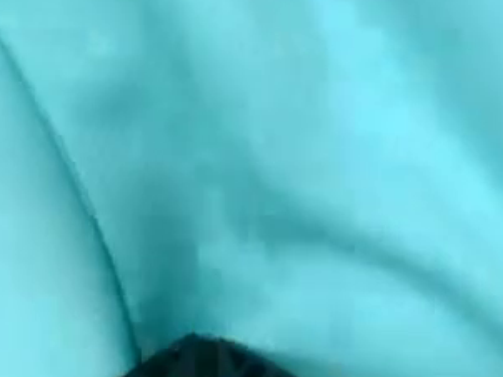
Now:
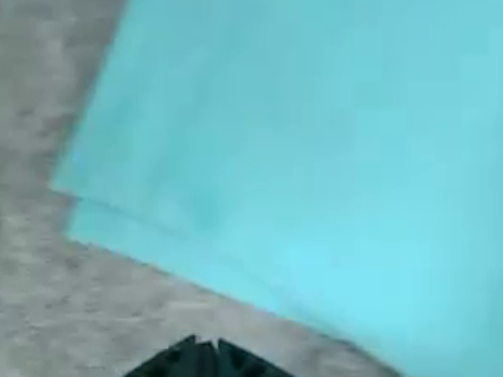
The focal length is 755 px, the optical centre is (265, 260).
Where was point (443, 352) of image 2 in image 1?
out of view
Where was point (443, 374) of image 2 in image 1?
out of view
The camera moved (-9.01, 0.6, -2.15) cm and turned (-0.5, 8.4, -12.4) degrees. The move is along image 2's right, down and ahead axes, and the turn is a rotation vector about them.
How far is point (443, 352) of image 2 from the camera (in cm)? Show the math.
In image 1: out of view, so can't triangulate
Depth by eye: about 15.7 cm
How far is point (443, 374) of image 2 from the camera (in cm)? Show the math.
In image 1: out of view, so can't triangulate
Depth by eye: about 15.9 cm
